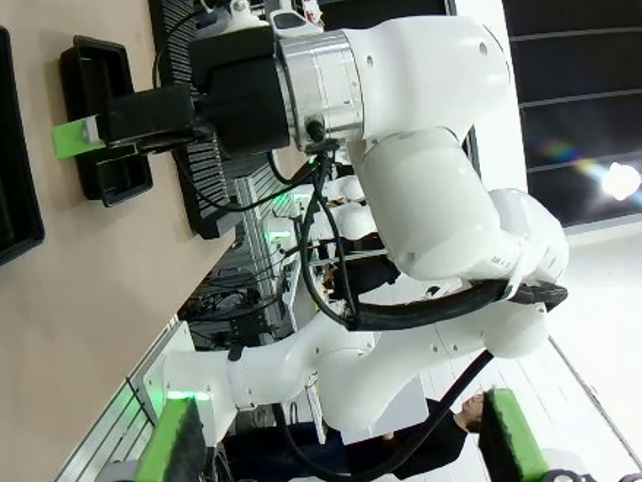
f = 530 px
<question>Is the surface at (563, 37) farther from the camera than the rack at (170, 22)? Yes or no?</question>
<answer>yes</answer>
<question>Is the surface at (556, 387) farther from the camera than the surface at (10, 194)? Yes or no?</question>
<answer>yes</answer>
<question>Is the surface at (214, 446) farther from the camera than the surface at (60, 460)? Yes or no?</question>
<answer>yes</answer>
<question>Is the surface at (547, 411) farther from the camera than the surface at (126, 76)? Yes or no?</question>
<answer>yes</answer>
